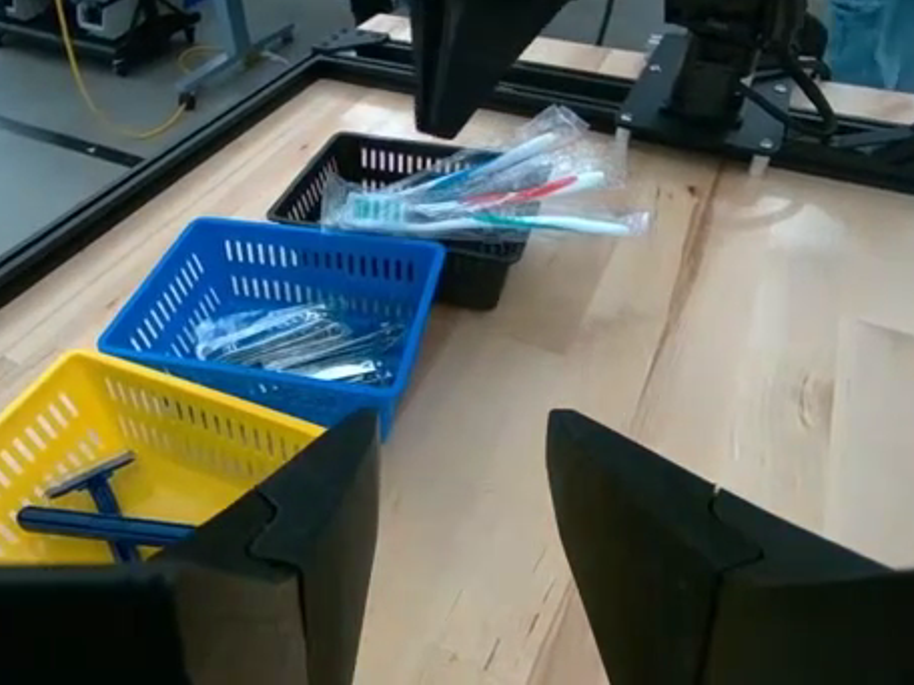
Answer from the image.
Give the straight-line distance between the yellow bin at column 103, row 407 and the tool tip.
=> 26.7 cm
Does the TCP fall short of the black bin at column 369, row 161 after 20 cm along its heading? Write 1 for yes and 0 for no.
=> 1
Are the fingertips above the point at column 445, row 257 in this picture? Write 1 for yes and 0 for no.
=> 0
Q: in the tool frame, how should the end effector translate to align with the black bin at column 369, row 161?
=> left by 3.9 cm / up by 1.1 cm
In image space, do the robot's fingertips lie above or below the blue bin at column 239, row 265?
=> below
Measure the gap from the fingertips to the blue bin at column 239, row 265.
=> 31.6 cm
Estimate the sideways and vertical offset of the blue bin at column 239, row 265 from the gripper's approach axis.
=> left by 11.5 cm / down by 4.3 cm
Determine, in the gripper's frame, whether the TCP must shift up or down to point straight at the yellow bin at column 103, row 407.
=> down
